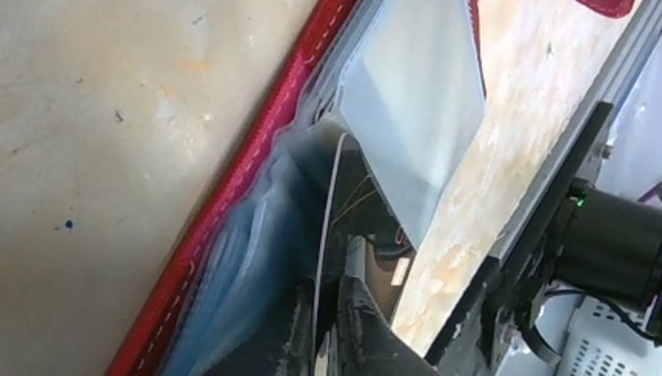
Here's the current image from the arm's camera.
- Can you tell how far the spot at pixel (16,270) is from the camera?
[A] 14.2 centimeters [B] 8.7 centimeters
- B
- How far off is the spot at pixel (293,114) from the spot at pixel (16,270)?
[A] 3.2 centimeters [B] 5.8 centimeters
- B
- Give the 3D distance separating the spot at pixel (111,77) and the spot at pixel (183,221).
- 3.2 centimeters
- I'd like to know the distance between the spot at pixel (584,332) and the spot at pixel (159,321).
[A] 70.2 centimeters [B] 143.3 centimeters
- A
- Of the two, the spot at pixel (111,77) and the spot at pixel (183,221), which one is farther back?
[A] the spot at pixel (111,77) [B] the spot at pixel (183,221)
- B
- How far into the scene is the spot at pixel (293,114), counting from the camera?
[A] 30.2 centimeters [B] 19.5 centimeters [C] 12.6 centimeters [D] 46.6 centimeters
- C
